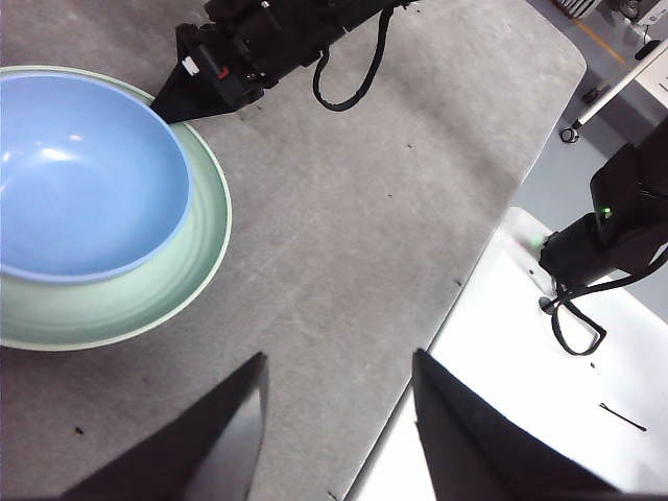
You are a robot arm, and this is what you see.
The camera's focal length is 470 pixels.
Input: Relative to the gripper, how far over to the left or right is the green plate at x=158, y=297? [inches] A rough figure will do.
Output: 4 in to the left
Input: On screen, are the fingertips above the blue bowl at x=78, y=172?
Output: no
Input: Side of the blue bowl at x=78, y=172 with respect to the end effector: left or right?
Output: left
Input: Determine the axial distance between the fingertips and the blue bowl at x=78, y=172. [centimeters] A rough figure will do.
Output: approximately 20 cm
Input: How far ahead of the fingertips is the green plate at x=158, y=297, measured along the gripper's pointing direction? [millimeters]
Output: approximately 159 mm
